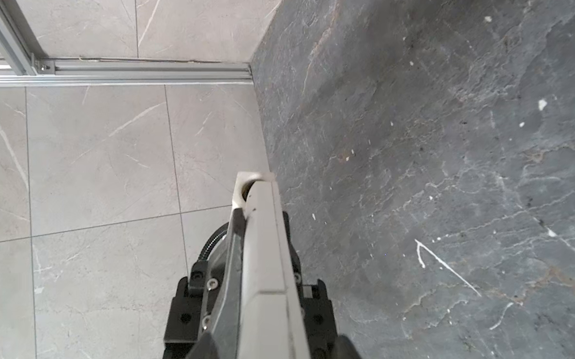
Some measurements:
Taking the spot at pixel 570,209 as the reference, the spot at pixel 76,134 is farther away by 15.6 inches.
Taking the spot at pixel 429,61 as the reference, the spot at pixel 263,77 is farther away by 13.5 inches.
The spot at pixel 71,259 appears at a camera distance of 22.3 inches.
